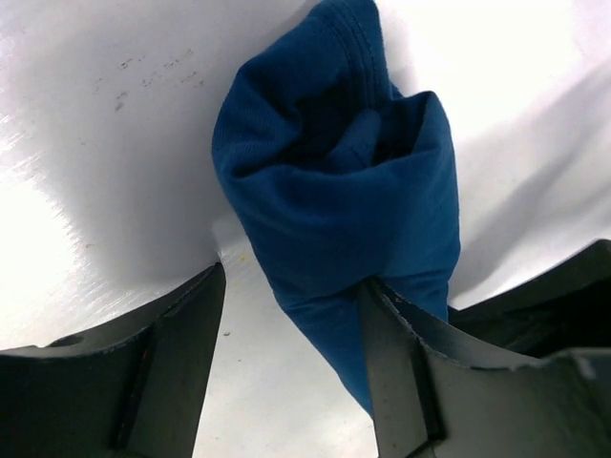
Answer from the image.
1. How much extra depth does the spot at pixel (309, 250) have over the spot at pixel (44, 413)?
0.066 meters.
